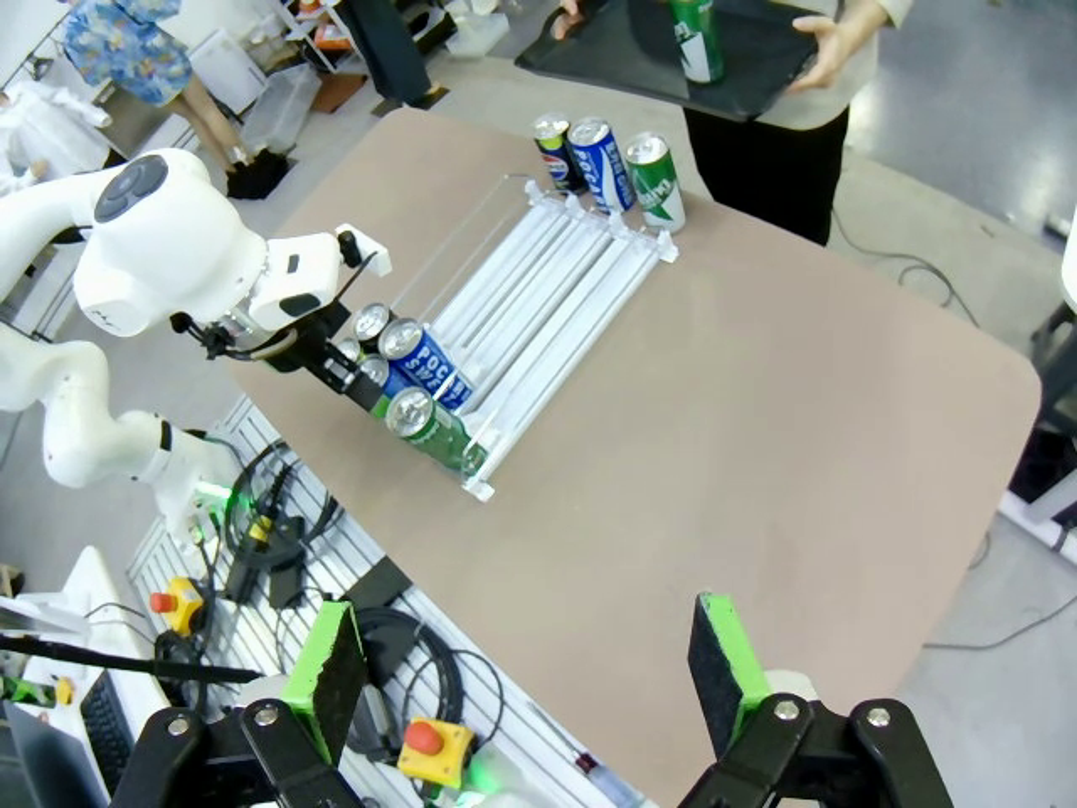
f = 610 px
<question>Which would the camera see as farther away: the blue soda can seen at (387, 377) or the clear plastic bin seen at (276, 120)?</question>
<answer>clear plastic bin</answer>
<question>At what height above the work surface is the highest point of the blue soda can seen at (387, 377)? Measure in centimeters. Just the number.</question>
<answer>15.2</answer>
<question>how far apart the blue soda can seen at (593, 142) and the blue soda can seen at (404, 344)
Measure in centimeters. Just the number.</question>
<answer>32.3</answer>
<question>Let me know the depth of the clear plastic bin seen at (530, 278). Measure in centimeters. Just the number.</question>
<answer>78.0</answer>
